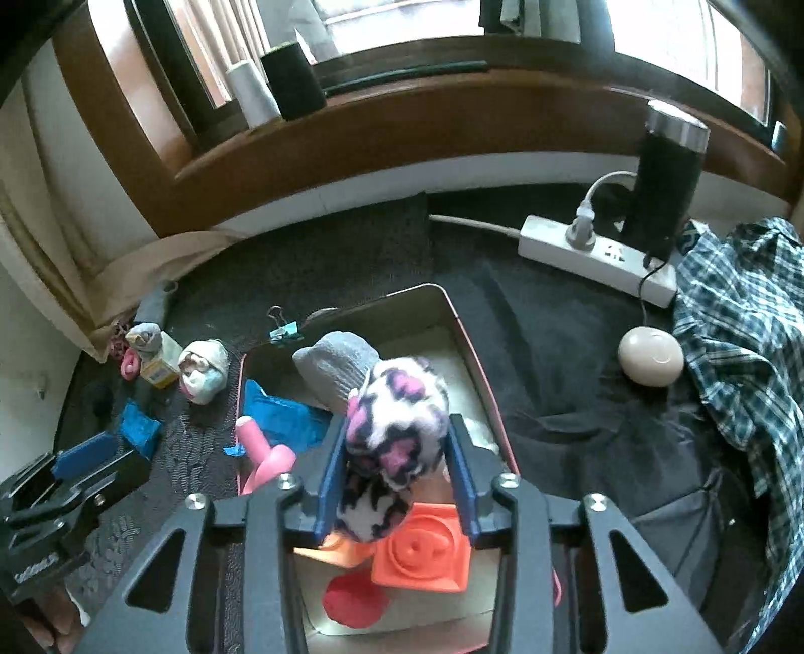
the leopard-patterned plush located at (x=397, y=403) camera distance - 10.2 cm
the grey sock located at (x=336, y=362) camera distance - 20.1 cm
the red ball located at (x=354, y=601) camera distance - 13.9 cm
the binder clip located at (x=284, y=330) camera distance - 23.7 cm
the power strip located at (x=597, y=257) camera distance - 25.3 cm
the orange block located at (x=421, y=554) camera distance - 13.8 cm
